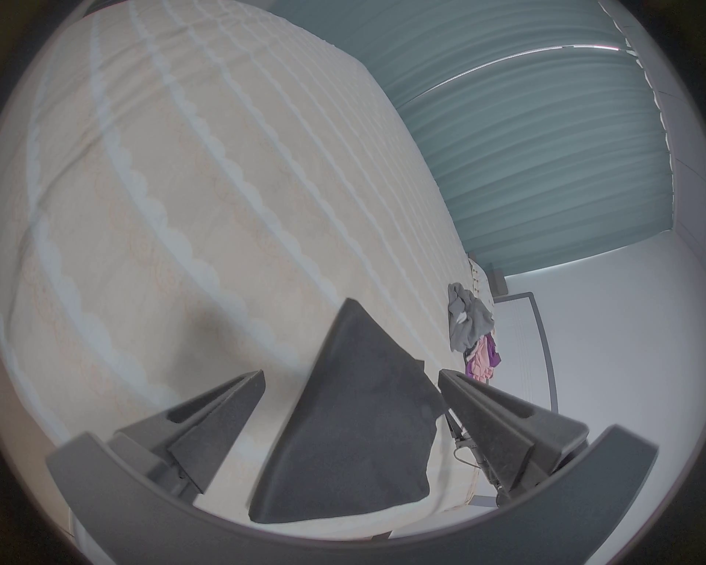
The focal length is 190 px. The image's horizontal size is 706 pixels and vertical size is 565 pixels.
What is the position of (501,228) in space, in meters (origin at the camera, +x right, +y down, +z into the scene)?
(1.239, -0.454, 1.305)

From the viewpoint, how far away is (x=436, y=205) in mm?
800

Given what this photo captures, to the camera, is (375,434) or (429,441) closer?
(375,434)

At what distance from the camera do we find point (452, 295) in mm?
574

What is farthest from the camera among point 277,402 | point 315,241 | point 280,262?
point 315,241

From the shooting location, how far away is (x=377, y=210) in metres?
0.316

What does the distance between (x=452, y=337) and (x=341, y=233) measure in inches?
17.52

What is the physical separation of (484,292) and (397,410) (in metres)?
1.177

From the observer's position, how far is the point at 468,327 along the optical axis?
486 mm

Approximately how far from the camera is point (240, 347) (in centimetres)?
12.0

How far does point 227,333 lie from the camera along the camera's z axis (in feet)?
0.378

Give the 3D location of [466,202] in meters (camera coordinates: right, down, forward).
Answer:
(0.902, -0.640, 1.310)

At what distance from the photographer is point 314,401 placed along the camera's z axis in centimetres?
14.1

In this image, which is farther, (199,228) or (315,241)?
(315,241)

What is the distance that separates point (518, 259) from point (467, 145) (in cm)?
109.8

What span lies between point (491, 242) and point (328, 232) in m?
1.771

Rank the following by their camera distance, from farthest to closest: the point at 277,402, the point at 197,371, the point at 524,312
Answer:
the point at 524,312, the point at 277,402, the point at 197,371

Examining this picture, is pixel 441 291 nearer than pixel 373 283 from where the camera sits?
No

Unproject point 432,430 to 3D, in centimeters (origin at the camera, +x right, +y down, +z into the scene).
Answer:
(14.7, 26.9, 27.7)

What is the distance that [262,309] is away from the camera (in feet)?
0.457

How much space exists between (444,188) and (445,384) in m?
1.610

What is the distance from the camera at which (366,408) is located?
7.02 inches

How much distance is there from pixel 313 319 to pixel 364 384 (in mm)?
88
